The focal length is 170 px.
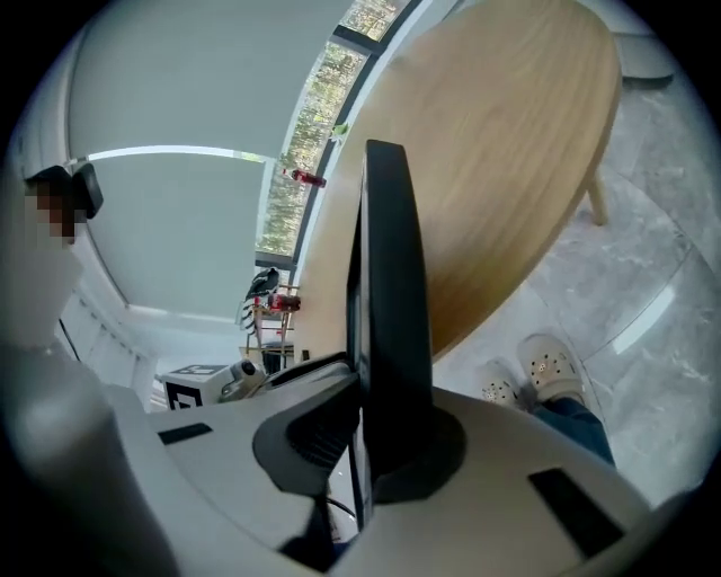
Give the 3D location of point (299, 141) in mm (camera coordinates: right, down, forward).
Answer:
(-416, -969, 870)

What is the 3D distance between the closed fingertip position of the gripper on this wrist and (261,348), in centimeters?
184.7

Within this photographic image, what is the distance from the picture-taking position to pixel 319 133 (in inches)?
34.13

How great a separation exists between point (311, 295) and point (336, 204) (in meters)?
0.252

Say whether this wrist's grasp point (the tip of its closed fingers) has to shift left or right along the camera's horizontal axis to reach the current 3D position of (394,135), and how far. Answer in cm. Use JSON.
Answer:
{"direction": "right", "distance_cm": 4.9}

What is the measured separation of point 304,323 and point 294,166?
43.68 inches

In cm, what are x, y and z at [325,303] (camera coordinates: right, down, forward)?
(-7.7, 3.0, 34.2)

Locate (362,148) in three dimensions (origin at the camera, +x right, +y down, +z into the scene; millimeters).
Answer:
(-1, -278, 279)

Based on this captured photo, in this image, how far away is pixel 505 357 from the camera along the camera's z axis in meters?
0.477

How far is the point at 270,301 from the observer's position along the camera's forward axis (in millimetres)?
555

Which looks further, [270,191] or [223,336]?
[223,336]

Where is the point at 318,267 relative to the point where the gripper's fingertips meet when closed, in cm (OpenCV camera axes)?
(-10.9, -10.9, 32.9)

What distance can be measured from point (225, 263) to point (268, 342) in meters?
1.218

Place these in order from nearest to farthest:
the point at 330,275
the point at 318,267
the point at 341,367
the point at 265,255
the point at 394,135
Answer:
1. the point at 341,367
2. the point at 394,135
3. the point at 330,275
4. the point at 318,267
5. the point at 265,255

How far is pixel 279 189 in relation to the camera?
108.4cm

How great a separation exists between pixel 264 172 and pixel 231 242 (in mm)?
603

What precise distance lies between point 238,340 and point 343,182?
7.721 feet

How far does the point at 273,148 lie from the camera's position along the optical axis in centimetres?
75.1

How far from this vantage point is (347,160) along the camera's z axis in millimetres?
357

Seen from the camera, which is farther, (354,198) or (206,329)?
(206,329)

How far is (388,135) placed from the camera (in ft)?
0.629

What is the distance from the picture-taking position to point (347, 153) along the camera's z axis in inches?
14.45

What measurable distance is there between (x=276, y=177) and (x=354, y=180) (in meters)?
1.097

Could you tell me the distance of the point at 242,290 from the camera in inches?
58.68

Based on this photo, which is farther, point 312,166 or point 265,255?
point 265,255

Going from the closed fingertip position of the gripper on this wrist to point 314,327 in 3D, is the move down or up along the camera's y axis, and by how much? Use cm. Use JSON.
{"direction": "down", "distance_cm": 4.0}

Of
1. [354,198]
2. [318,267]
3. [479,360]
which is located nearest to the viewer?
[354,198]
